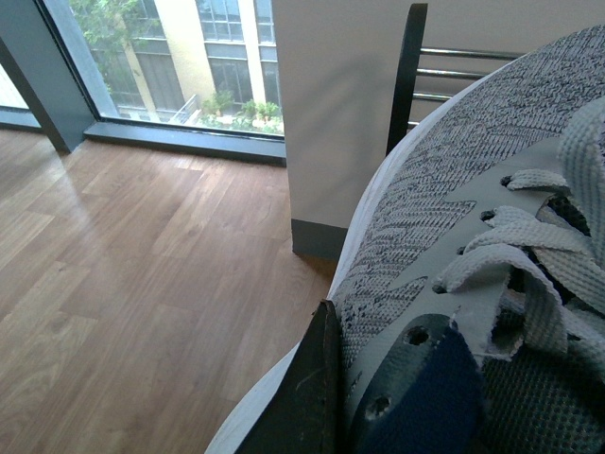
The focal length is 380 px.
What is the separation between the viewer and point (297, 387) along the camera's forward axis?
6.8 centimetres

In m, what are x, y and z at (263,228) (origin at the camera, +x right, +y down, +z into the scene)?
(-0.100, -0.009, 0.978)

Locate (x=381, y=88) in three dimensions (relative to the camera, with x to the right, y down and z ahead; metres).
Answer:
(0.114, -0.205, 0.539)

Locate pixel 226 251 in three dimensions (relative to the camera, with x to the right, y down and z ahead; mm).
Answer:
(-186, 48, 929)

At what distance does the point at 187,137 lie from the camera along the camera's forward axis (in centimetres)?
127.0

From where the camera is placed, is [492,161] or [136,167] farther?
[136,167]

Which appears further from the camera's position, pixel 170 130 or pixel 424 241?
pixel 170 130

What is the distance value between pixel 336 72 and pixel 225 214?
57.6cm

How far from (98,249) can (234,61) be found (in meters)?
0.656

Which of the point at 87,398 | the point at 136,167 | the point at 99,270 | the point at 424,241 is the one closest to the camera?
the point at 424,241

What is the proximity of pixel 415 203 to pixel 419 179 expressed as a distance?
0.012 m

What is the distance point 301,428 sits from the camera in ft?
0.200

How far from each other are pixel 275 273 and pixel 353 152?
354 millimetres

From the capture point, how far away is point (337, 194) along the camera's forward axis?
0.728 meters

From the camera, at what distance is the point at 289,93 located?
0.595 meters

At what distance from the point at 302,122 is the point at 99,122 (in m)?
1.087

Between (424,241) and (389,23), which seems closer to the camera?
(424,241)

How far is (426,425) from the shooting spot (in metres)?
0.057

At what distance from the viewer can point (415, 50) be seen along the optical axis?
0.333 metres

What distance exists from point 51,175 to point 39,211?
0.610ft

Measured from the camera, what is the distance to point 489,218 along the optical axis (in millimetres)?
88

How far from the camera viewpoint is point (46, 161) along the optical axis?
1.277m

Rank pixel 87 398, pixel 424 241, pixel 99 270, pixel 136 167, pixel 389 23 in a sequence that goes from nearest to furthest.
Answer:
pixel 424 241 < pixel 389 23 < pixel 87 398 < pixel 99 270 < pixel 136 167
